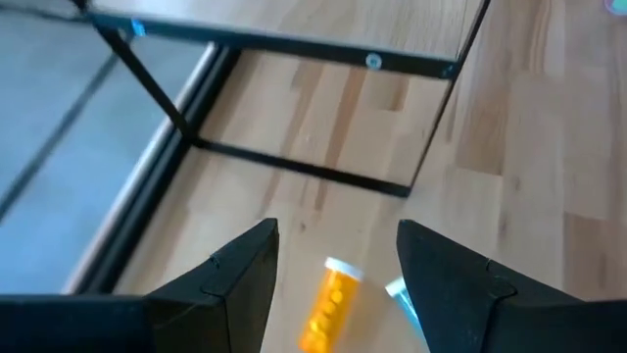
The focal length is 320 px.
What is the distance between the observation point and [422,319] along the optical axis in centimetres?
8.8

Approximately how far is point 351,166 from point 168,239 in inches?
6.43

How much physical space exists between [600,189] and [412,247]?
0.24 metres

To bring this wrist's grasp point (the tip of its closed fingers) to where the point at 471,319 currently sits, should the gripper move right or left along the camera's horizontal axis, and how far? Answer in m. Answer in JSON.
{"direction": "right", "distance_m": 0.023}

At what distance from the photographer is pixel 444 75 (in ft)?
0.43

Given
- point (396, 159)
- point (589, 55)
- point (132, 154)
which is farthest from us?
point (132, 154)

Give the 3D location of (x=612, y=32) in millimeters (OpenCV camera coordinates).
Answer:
(281, -138, 298)

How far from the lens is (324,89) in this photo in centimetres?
30.8

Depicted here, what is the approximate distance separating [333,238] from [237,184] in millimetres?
95

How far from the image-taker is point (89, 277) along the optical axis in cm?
24.2

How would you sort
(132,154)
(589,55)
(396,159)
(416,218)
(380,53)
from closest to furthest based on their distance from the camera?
1. (380,53)
2. (416,218)
3. (396,159)
4. (589,55)
5. (132,154)

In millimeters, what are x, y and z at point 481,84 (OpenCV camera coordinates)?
(153, -87, 290)

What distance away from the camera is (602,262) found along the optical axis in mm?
216

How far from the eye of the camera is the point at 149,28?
0.17m

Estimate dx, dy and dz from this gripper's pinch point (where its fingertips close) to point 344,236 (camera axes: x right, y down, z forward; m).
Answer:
(0.012, 0.025, 0.135)

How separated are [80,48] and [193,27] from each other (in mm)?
1916

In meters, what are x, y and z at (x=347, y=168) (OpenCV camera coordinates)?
(0.027, -0.009, 0.269)

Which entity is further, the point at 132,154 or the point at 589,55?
the point at 132,154

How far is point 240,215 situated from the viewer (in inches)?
10.31

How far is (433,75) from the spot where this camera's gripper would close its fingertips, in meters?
0.08

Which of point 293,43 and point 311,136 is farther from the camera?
point 311,136

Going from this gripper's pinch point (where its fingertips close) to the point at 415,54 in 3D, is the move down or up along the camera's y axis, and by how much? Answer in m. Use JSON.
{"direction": "up", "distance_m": 0.069}

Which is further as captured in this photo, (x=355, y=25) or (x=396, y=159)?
(x=396, y=159)

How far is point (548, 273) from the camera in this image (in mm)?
217

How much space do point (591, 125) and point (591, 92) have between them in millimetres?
35

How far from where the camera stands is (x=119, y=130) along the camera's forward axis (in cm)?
131.0

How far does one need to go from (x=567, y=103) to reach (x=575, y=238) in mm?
122
